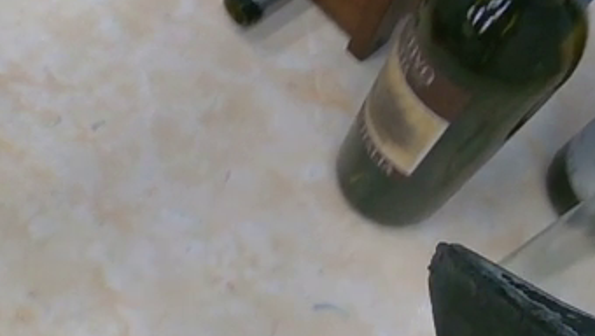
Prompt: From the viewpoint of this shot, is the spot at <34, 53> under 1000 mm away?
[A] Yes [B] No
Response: A

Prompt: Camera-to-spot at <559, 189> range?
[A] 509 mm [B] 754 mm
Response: A

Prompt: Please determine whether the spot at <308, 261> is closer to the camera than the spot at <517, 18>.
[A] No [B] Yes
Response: A

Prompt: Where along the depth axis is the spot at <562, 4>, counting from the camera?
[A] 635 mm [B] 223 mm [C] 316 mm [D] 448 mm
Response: C

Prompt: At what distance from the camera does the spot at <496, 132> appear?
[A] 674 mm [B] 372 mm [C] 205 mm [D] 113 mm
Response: B

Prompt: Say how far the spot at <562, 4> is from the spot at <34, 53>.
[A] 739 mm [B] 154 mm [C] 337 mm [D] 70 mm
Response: C

